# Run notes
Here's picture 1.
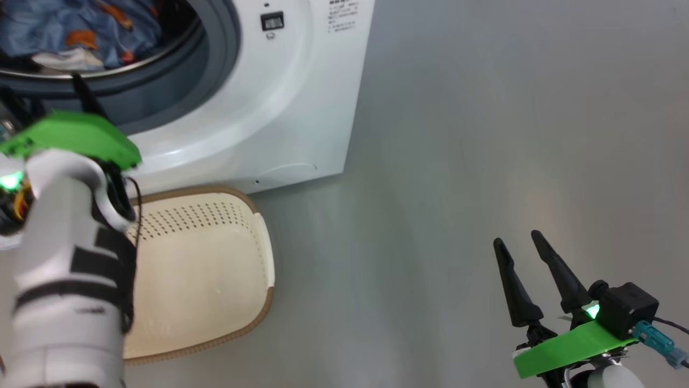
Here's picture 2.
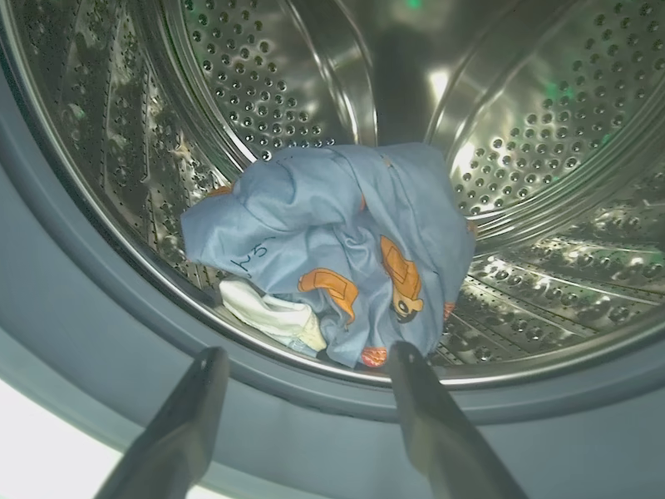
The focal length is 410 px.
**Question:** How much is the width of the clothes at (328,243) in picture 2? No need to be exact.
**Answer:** 0.11 meters.

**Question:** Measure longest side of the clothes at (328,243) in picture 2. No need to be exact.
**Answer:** 0.16 meters.

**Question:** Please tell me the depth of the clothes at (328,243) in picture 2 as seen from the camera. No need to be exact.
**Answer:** 0.20 meters.

